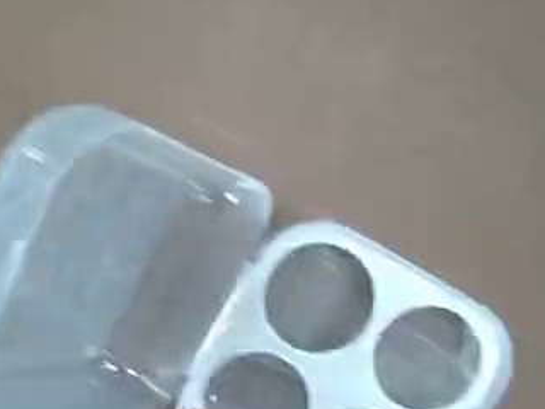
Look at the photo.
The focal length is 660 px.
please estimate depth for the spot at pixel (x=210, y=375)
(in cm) It's 23.6 cm away.
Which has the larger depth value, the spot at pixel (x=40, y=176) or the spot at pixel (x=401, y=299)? The spot at pixel (x=401, y=299) is the more distant one.
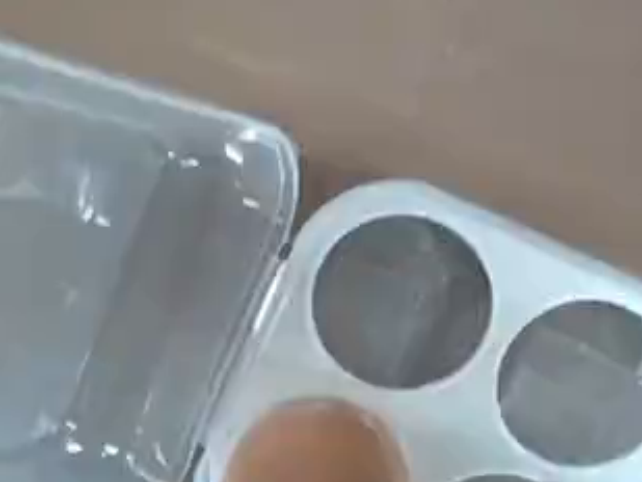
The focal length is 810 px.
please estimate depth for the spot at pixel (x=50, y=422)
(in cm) It's 18.1 cm away.
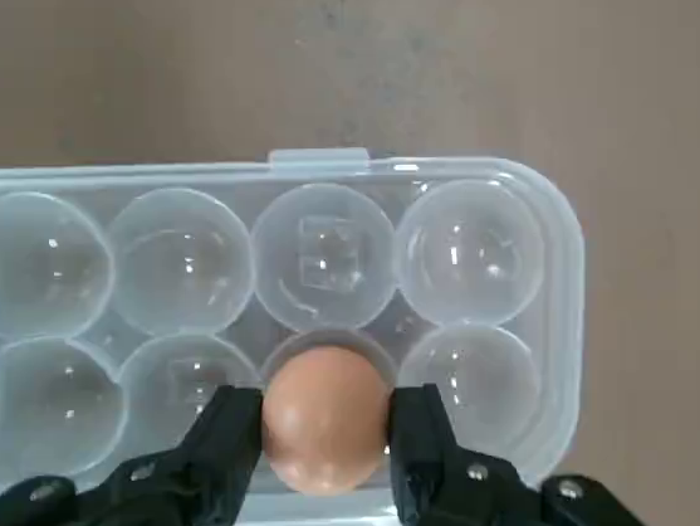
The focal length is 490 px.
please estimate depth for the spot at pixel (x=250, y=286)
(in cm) It's 16.4 cm away.
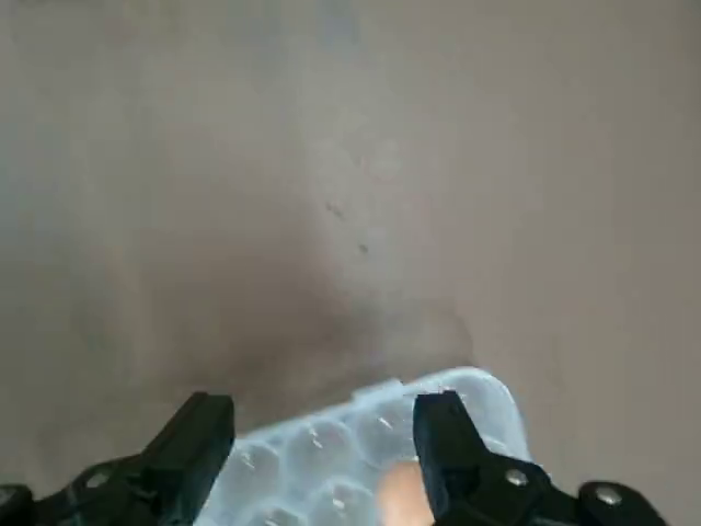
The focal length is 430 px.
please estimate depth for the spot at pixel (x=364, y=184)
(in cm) It's 28.1 cm away.
